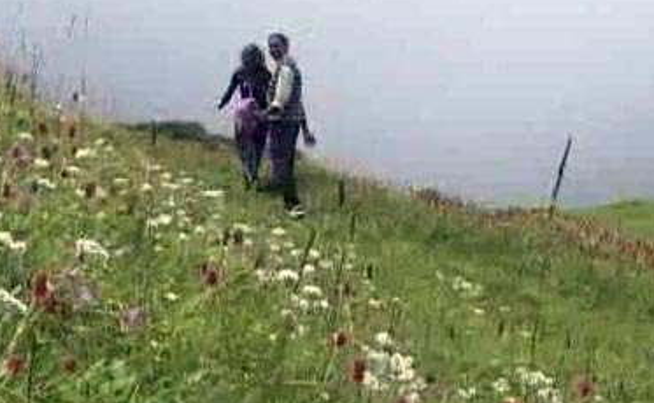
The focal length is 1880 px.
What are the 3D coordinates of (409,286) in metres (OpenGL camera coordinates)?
(0.63, -0.65, -14.27)

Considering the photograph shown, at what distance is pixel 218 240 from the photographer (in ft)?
27.9

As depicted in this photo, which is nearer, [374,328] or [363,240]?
[374,328]

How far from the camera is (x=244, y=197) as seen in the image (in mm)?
19183

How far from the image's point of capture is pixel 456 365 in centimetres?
968

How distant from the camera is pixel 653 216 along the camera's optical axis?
1528 inches

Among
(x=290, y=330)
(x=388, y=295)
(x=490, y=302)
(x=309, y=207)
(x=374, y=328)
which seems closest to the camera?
(x=290, y=330)

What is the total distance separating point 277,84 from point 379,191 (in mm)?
4545

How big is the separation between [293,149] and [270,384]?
13.7 m

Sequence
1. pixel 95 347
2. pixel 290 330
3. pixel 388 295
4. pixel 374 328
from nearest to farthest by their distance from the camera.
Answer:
1. pixel 95 347
2. pixel 290 330
3. pixel 374 328
4. pixel 388 295

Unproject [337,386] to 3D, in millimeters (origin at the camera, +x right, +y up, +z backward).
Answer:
(34, -606, -6139)

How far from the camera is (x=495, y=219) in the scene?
25251mm

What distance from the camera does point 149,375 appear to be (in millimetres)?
5610

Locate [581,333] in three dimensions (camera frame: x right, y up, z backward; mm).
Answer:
(1936, -1008, -14212)

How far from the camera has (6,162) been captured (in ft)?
27.8

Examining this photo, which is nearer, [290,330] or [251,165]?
[290,330]

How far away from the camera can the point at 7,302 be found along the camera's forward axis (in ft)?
18.4

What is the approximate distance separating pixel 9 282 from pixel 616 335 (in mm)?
9542

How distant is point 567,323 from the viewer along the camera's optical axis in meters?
15.0

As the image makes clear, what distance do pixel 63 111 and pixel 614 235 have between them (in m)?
16.7

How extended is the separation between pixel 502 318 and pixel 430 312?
1.72 ft

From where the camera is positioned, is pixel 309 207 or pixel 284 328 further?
pixel 309 207

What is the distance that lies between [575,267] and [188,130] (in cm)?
765
